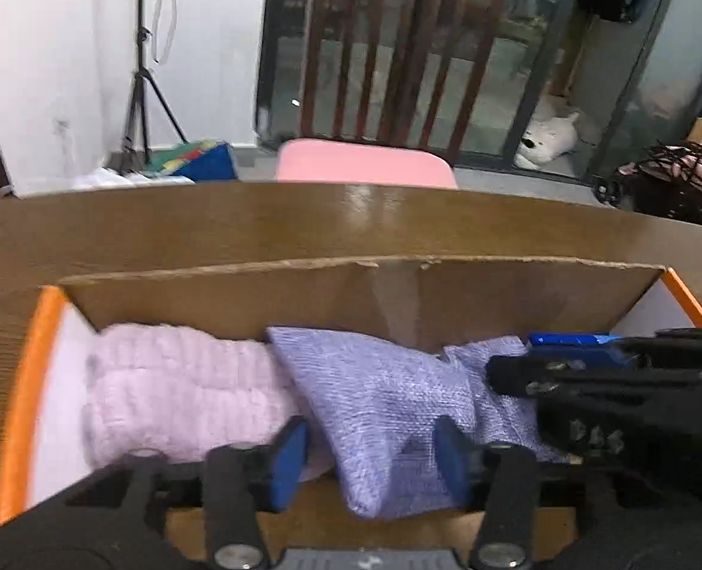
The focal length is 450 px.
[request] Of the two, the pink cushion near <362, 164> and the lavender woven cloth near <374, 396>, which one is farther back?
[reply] the pink cushion
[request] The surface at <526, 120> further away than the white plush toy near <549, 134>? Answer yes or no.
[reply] no
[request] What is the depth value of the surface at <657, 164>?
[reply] approximately 166.9 centimetres
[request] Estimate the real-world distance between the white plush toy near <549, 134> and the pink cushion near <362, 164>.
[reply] approximately 170.3 centimetres
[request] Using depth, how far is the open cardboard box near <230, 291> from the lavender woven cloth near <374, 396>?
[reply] approximately 6.9 centimetres
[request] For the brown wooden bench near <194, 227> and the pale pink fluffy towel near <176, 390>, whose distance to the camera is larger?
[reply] the brown wooden bench
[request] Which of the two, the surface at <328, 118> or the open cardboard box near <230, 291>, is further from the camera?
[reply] the surface at <328, 118>
